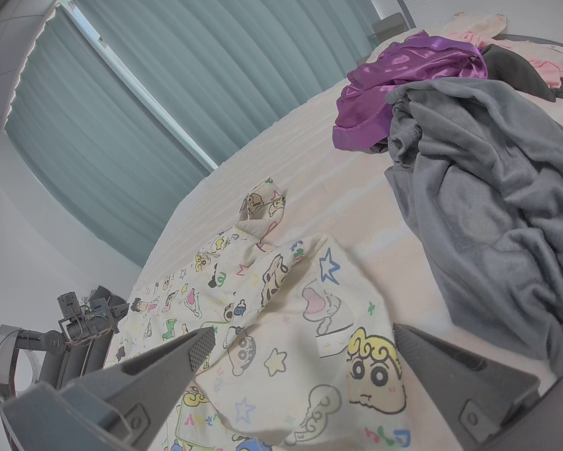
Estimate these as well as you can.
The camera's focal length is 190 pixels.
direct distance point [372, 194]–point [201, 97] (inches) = 57.9
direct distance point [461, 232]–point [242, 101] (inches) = 58.6
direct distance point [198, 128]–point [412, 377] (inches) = 63.2
